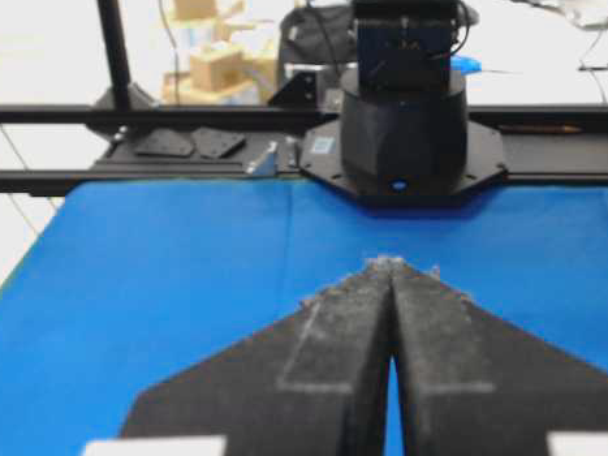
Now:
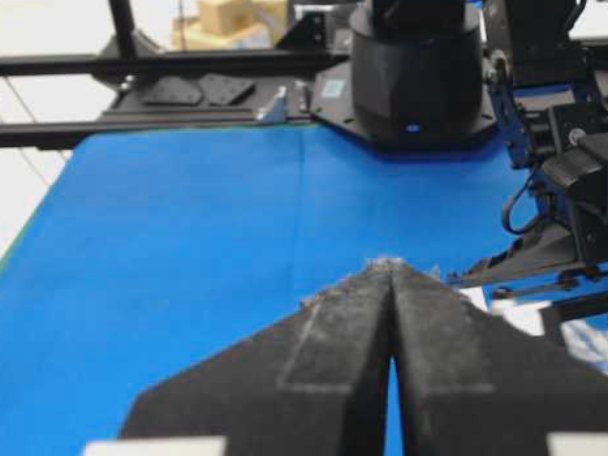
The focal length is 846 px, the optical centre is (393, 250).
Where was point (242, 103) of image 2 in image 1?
[233, 157]
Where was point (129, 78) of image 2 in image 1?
[123, 129]
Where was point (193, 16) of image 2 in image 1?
[186, 71]
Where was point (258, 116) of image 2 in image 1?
[248, 170]
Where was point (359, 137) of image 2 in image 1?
[347, 193]
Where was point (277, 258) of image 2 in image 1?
[263, 308]
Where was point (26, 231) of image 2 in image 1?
[16, 274]
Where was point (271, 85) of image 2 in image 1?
[262, 140]
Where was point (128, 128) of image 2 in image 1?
[119, 177]
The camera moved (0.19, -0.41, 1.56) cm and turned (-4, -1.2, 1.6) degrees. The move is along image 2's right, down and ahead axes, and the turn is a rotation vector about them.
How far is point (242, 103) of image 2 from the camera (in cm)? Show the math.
In image 1: (233, 157)
Lens distortion: small
With the camera's turn undone = (233, 157) rotated by (4, 1.2, -1.6) degrees = (246, 101)
Shift in x = 246 − 242 = 4 px, too small to triangulate
Depth ≈ 83.8 cm
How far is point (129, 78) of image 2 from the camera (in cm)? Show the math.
In image 1: (123, 129)
Lens distortion: small
With the camera's turn undone = (123, 129) rotated by (4, 1.2, -1.6) degrees = (135, 76)
Shift in x = 135 − 129 = 6 px, too small to triangulate
Depth ≈ 90.5 cm
